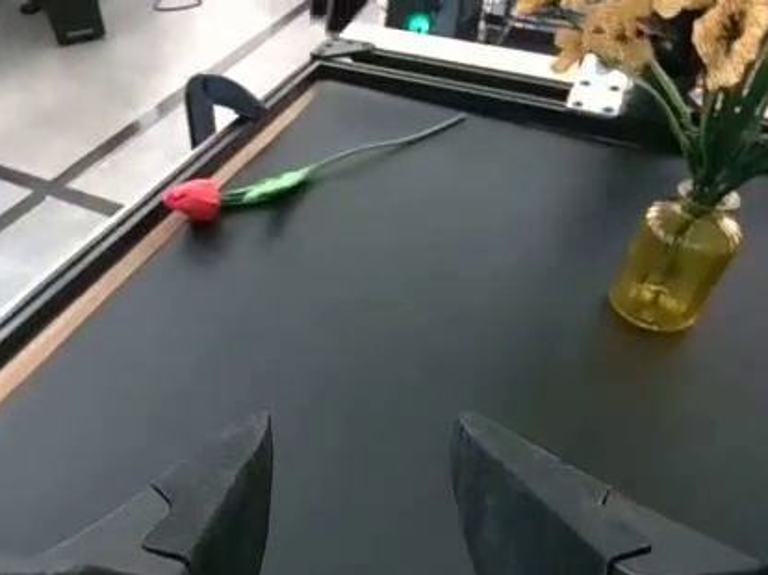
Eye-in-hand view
> From the camera's view, is it false that the red flower at 192,197 is to the right of the gripper?
yes
> Starting from the centre of the picture, which direction leads away from the yellow vase at 687,240, right or left?
left
> Which edge should a side-to-side scan start from, right or left, if the yellow vase at 687,240 is meant to come ahead of the red flower at 192,197?
right
> If the camera faces along -z, as in OpenGL, which would have the larger z coordinate, the red flower at 192,197 or the bloom at 731,26?
the bloom
